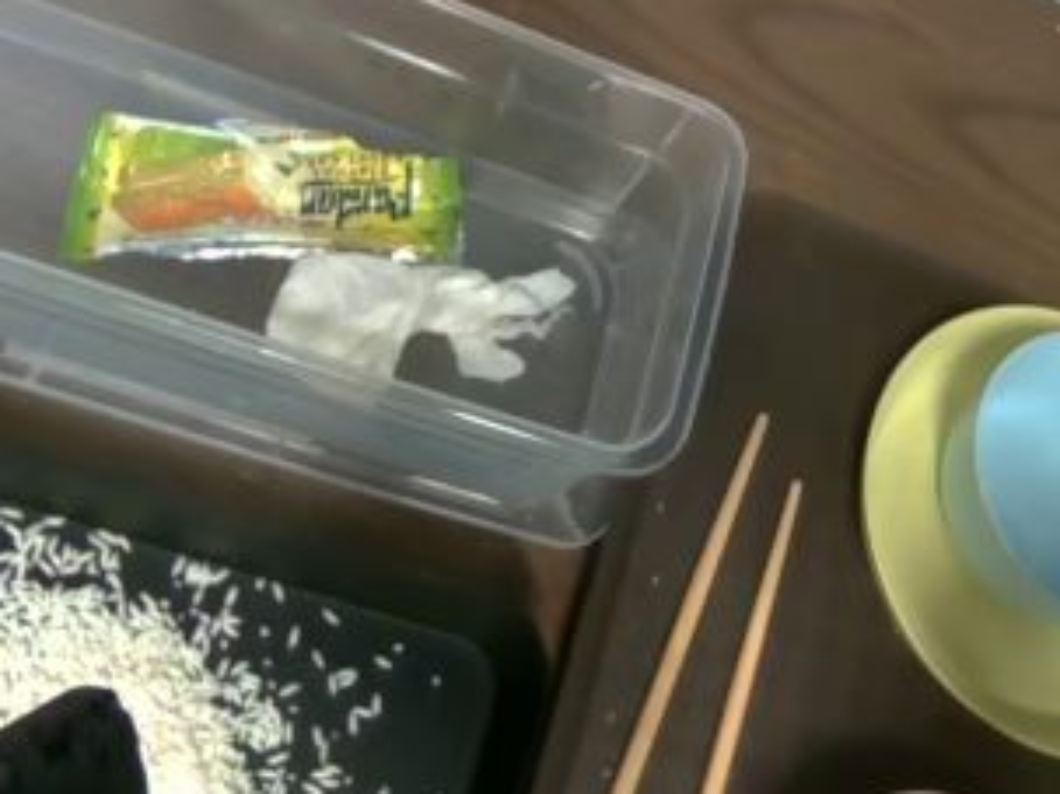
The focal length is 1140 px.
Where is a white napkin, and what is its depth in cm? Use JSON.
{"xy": [355, 302], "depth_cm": 39.0}
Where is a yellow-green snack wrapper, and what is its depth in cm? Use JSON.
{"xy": [239, 187], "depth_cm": 40.8}
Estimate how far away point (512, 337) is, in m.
0.425
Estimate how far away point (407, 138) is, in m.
0.438
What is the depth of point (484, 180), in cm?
44.7
